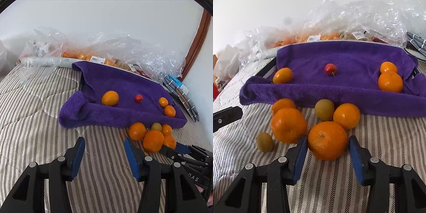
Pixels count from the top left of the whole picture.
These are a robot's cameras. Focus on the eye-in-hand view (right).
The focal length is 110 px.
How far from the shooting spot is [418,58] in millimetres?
217

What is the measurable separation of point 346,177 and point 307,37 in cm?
43.9

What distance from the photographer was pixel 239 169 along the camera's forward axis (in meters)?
0.116

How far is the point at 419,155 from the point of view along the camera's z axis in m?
0.089

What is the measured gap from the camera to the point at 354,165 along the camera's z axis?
8.3 centimetres

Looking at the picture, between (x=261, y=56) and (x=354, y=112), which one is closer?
(x=354, y=112)

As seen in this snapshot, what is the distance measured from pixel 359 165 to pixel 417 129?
114 millimetres

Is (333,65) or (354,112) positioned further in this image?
(333,65)

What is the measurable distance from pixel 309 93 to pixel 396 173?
13.3cm

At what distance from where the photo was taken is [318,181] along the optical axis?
0.329 ft

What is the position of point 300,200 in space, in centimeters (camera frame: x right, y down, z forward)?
(-2.2, 9.6, 8.7)

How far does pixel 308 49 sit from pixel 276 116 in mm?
249

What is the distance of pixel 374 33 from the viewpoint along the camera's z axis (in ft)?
0.865

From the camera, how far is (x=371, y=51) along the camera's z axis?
0.248m

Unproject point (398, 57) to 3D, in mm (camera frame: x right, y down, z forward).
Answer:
(191, -124, 211)

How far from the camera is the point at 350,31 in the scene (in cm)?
30.8

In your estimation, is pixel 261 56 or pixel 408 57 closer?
pixel 408 57
